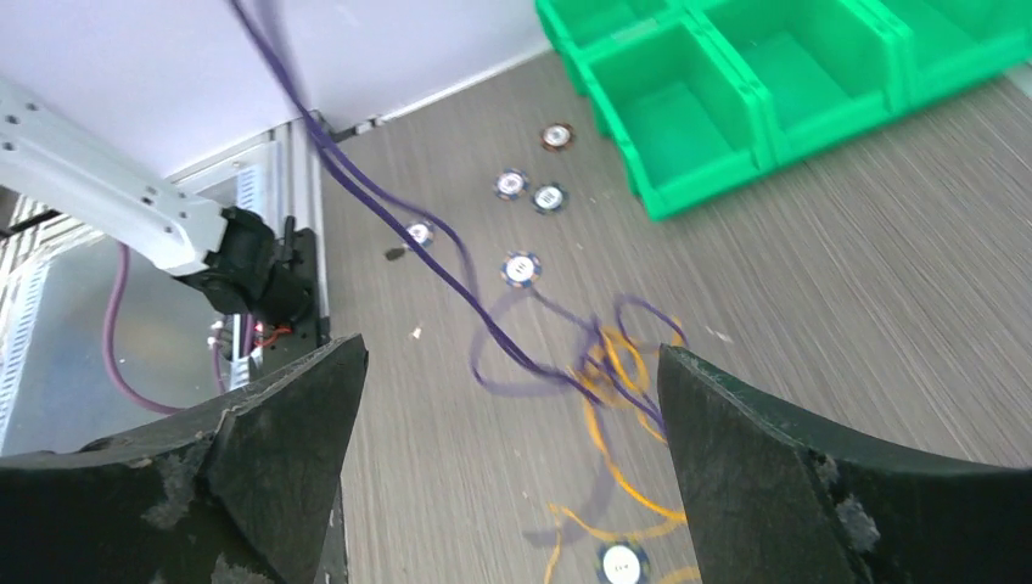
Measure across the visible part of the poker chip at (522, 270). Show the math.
Real size ≈ 4.2 cm
Edges: (500, 270), (540, 270)
Size in pixels = 540 − 500 = 40 px
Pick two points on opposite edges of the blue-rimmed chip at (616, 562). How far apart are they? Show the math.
Real size ≈ 3.9 cm
Edges: (596, 562), (649, 562)
Size in pixels = 649 − 596 = 53 px
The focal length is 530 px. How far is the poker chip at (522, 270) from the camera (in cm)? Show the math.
Depth = focal length × real size / size in pixels = 530 × 4.2 / 40 = 55.6 cm
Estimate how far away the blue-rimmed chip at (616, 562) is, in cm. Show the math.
Depth = focal length × real size / size in pixels = 530 × 3.9 / 53 = 39.0 cm
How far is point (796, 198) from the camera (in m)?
0.485
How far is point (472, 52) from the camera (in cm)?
73.1
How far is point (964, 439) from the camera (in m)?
0.371
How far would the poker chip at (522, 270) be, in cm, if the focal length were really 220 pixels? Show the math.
Depth = focal length × real size / size in pixels = 220 × 4.2 / 40 = 23.1 cm
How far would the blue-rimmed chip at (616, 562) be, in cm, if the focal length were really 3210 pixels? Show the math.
Depth = focal length × real size / size in pixels = 3210 × 3.9 / 53 = 236.2 cm
